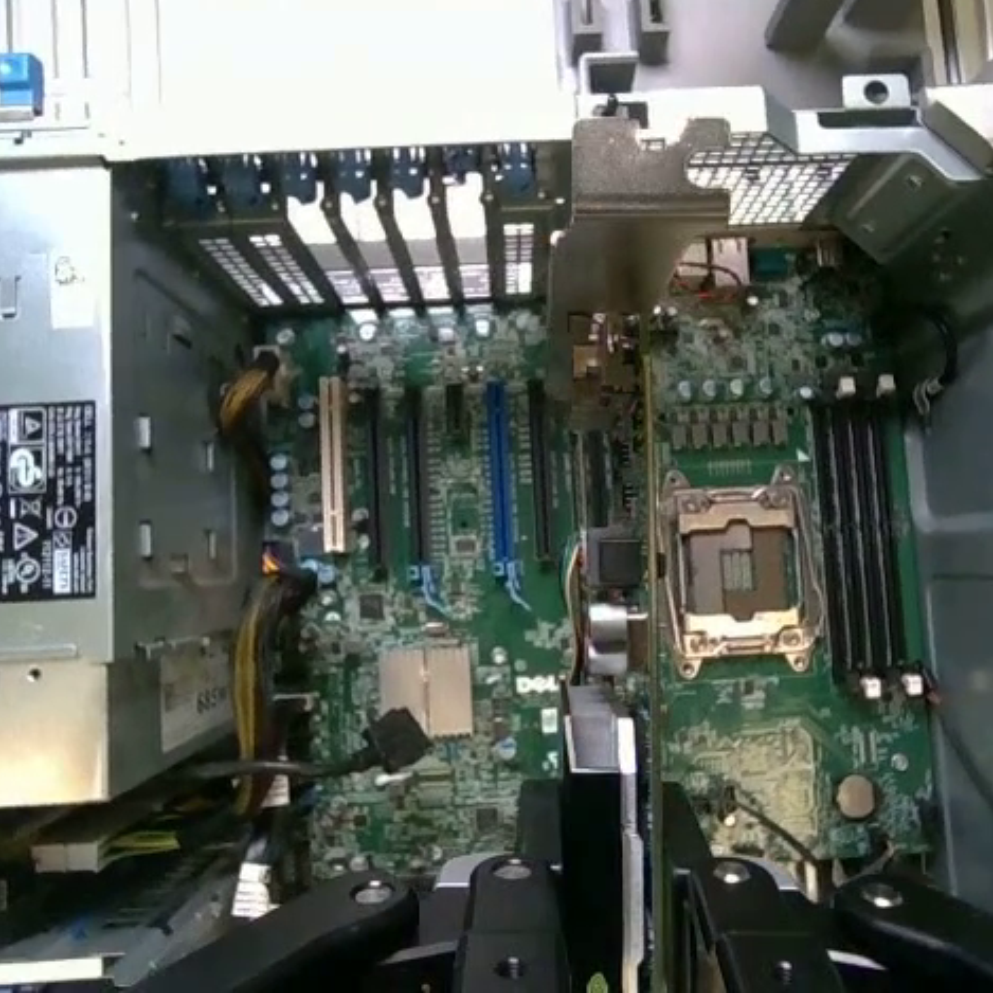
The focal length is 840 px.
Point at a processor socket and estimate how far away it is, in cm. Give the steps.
Position in the image: (742, 581)
Edges: (737, 488), (747, 655)
Size in the image = √((747 - 737)² + (655 - 488)²) = 167 px
Physical size ≈ 8.3 cm
Distance from the camera = focal length × physical size / size in the image = 840 × 8.3 / 167 = 41.7 cm
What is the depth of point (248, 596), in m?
0.33
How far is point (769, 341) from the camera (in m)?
0.43
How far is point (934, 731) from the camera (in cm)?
40.9
